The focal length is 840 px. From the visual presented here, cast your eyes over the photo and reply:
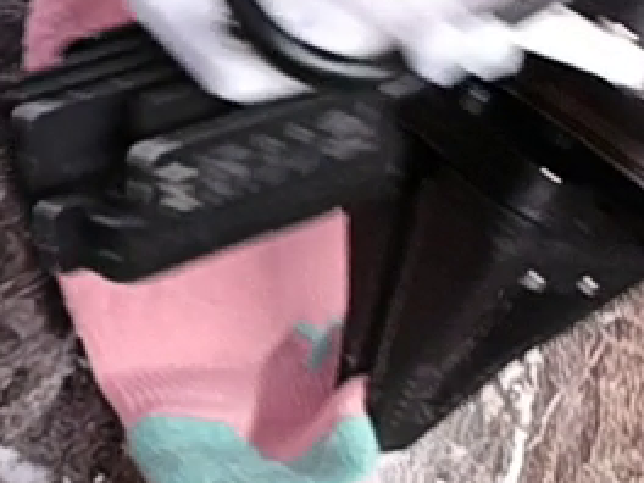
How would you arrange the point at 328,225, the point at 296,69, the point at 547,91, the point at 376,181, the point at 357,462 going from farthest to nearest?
1. the point at 328,225
2. the point at 357,462
3. the point at 547,91
4. the point at 376,181
5. the point at 296,69

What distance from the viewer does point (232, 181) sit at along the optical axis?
106 millimetres

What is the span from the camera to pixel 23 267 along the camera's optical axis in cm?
19.7

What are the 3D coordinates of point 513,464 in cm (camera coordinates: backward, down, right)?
(-24.7, 6.8, 5.9)

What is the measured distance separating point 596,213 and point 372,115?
55 millimetres

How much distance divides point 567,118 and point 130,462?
5.09 inches

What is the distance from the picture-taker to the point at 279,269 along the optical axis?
8.27 inches

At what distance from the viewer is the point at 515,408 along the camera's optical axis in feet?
0.829

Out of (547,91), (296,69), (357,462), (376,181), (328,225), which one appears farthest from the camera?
(328,225)

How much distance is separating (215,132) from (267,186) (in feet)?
0.038

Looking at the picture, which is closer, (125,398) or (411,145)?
(411,145)

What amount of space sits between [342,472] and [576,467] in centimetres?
12.1

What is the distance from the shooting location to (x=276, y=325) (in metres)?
0.206

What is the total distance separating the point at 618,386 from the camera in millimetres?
275

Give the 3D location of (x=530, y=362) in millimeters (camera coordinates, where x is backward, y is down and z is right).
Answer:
(-260, 39, 67)

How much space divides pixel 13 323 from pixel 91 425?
0.031 m

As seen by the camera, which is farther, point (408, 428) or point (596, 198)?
point (408, 428)

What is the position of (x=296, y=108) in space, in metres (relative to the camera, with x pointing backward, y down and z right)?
(-0.107, -0.017, -0.003)

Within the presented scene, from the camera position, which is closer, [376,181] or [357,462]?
[376,181]

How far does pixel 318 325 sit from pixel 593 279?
7.2 cm

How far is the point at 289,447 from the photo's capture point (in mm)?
180

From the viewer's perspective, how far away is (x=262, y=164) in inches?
4.24

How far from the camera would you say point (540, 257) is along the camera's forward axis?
14.7 cm
